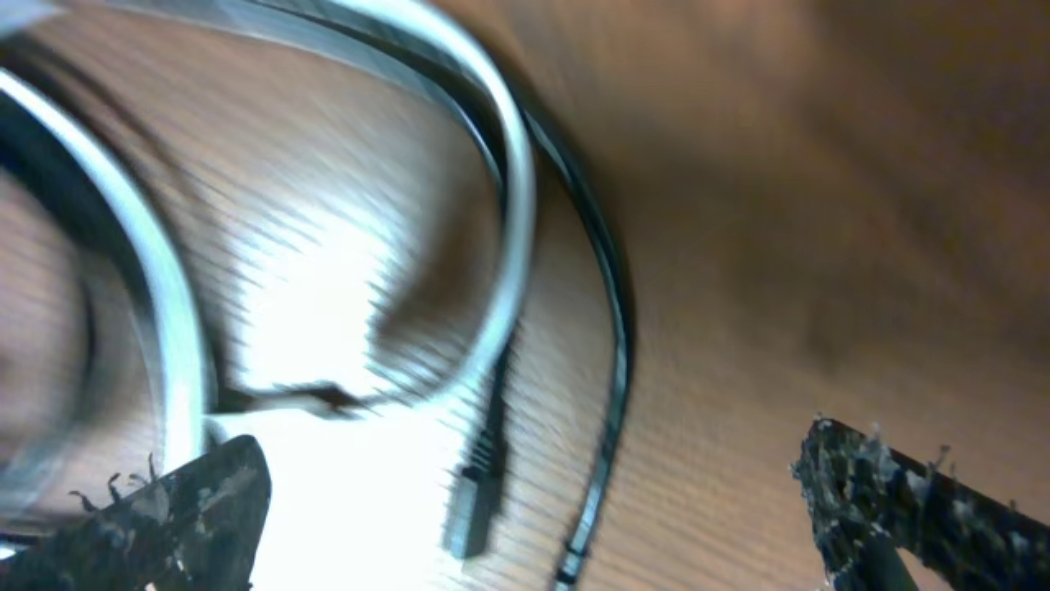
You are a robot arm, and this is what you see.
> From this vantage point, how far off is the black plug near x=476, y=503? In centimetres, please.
13.1cm.
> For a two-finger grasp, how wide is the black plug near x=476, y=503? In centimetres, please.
Probably around 1.2cm.
